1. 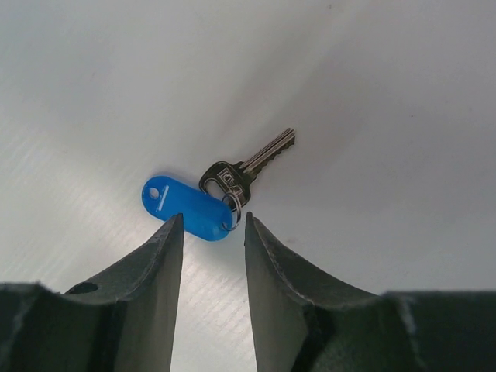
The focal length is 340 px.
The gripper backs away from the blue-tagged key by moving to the right.
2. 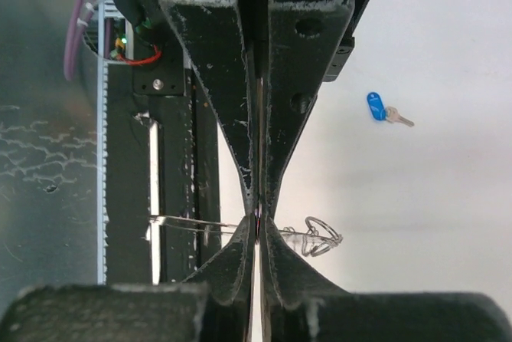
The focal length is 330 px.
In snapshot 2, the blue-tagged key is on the right.
